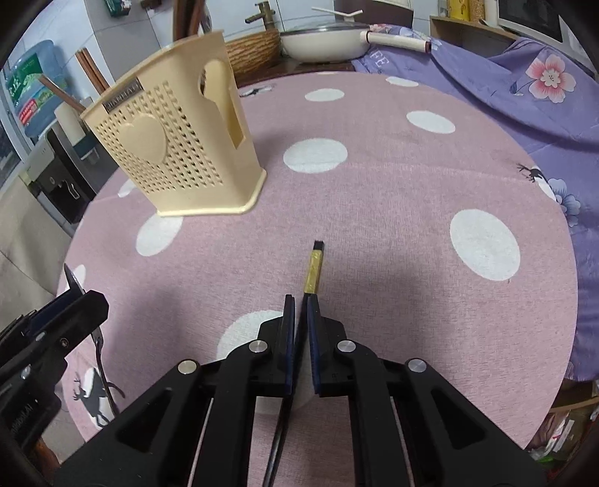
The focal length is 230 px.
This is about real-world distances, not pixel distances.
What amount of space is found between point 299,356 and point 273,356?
5.7 cm

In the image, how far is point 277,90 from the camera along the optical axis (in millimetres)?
423

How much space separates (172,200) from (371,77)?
1.536 feet

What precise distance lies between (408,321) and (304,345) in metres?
0.067

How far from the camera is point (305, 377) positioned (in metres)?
0.120

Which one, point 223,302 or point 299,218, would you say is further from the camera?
point 299,218

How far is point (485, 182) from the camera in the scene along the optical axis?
173 millimetres

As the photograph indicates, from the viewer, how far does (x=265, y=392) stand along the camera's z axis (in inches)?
2.64

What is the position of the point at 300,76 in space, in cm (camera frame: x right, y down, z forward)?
(0.5, -40.6, 46.3)

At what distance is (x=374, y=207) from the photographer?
182mm

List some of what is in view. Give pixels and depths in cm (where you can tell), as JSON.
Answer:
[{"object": "wicker basket", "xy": [254, 53], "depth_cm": 52.1}, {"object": "gold band", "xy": [315, 267]}, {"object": "holder", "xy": [176, 149], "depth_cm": 15.4}, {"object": "white pan", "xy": [322, 42]}]

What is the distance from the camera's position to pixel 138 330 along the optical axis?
15.7cm

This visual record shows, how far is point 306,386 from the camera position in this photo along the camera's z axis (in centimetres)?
11.7

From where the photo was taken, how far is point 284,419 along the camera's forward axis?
4.14 inches

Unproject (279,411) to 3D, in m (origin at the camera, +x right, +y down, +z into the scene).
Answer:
(-0.012, 0.100, 0.109)

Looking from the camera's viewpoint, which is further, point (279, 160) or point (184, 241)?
point (279, 160)

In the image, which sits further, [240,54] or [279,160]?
[240,54]

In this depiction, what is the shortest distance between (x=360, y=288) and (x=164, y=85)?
0.188m
